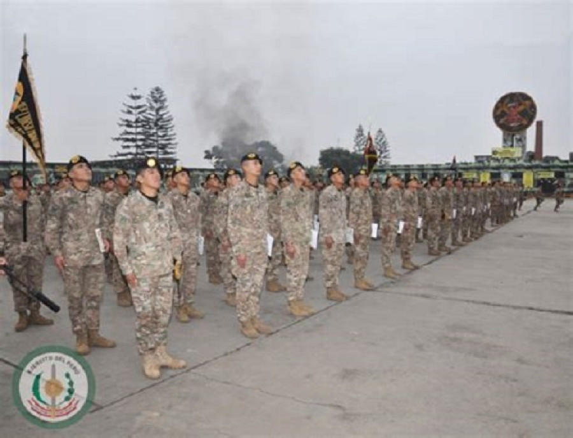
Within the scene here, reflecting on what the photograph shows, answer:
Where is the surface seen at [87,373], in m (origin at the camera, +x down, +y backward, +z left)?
(1.32, -3.91, 1.70)

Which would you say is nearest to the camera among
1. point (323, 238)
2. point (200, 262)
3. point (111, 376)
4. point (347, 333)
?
point (111, 376)

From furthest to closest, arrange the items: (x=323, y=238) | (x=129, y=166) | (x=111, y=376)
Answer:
(x=129, y=166) > (x=323, y=238) > (x=111, y=376)

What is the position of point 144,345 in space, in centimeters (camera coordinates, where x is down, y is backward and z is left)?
(106, -386, 120)

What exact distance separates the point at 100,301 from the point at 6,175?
59.0 feet

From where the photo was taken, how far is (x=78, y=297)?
436 cm

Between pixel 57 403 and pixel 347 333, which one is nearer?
pixel 57 403

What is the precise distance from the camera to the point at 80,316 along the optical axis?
14.3ft

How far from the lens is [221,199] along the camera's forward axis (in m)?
7.25

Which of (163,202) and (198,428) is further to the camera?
(163,202)

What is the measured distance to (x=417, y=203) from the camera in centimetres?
916

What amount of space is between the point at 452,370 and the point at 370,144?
414 inches

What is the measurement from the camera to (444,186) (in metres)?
10.9

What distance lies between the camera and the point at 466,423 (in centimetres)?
307

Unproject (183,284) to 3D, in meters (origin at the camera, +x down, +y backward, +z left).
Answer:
(0.79, -5.55, 1.25)

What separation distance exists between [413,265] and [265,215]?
488 centimetres

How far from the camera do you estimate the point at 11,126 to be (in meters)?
5.02

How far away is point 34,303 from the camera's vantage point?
5.18 metres

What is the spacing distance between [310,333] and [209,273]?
3.17 meters

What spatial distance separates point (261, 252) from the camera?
16.0 ft

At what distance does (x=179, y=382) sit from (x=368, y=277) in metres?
4.94

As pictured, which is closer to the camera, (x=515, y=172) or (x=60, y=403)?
(x=60, y=403)

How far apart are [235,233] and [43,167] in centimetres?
226
